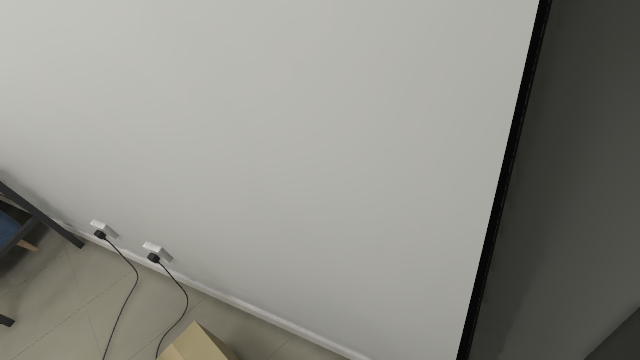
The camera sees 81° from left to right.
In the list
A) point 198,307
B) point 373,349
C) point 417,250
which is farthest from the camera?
point 198,307

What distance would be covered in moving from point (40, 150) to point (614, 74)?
1282 mm

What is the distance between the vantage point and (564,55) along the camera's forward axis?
0.254 meters

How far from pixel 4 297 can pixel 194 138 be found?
1990 mm

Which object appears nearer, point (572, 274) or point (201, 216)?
point (572, 274)

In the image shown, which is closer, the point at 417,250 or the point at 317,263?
the point at 417,250

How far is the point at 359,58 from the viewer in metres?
0.331

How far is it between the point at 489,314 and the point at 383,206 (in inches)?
11.14

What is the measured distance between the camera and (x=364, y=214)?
0.535 meters

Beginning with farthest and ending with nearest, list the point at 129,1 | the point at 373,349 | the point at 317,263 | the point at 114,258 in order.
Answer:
the point at 114,258 > the point at 373,349 > the point at 317,263 > the point at 129,1

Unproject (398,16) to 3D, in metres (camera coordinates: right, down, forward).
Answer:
(0.060, -0.124, 0.285)

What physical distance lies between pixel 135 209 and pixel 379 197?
875mm

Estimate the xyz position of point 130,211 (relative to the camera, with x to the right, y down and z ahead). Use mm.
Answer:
(-580, 96, 1146)

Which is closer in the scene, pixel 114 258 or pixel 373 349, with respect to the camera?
pixel 373 349

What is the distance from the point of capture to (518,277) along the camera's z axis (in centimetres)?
48.5

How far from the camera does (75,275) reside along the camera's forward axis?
1.856 meters

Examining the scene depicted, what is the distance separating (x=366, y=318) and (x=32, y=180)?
1.404 metres

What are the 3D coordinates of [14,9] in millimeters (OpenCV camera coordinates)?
(-432, -241, 529)

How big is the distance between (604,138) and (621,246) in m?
0.145

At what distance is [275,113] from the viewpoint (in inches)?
17.55

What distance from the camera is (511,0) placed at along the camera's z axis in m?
0.243

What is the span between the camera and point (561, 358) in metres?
0.610

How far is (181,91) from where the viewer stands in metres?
0.500
